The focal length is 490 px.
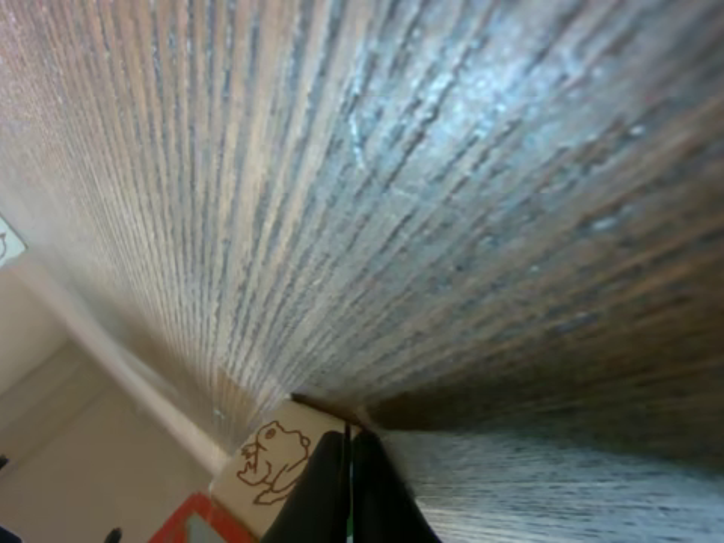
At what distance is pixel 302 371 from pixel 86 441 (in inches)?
35.44

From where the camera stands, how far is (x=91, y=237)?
0.15 m

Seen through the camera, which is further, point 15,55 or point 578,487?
point 15,55

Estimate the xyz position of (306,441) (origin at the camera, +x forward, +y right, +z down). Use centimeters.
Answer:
(11.1, -1.3, 3.9)

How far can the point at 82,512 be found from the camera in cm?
78.1

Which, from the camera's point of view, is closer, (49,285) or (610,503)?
(610,503)

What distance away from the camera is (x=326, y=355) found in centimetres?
9.2

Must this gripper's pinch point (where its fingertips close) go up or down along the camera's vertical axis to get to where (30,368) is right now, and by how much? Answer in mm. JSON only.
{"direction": "down", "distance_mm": 140}

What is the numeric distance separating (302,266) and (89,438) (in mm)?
937

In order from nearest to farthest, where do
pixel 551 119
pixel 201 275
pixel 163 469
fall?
pixel 551 119, pixel 201 275, pixel 163 469

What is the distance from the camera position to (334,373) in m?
0.10

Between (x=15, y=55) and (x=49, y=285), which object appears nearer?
(x=15, y=55)

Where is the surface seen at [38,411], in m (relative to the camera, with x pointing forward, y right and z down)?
(0.837, -0.567, 0.245)

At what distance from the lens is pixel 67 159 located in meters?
0.11

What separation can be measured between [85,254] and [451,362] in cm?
16.3

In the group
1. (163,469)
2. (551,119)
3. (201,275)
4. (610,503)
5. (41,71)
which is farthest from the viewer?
(163,469)

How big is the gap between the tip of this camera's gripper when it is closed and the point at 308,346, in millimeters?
22

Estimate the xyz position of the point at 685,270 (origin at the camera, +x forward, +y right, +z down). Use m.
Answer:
(0.035, 0.023, 0.000)

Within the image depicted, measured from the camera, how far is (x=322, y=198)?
58 millimetres

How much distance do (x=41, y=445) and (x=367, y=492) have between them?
0.96 m

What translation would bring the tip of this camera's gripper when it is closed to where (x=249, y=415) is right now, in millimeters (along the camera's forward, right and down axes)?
(91, -41, 20)

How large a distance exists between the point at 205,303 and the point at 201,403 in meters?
0.15

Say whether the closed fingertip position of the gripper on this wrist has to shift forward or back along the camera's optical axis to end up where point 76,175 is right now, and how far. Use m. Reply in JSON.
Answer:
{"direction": "forward", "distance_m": 0.024}

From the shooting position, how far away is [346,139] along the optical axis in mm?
49

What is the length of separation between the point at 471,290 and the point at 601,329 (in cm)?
1.3

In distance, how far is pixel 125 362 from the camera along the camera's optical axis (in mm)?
393

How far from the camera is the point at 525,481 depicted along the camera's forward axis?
75mm
